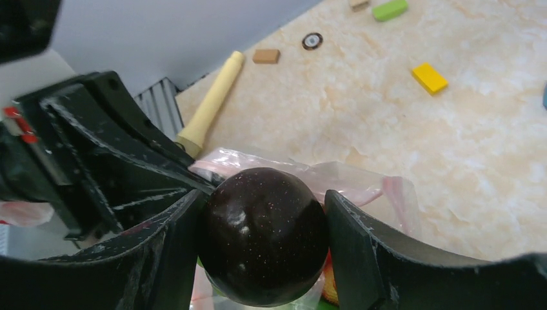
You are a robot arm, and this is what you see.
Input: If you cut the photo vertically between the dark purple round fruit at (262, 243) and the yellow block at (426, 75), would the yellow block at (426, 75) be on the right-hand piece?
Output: yes
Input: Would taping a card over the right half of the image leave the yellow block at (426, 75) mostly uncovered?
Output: no
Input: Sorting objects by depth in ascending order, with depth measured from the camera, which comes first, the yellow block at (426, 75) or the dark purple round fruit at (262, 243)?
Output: the dark purple round fruit
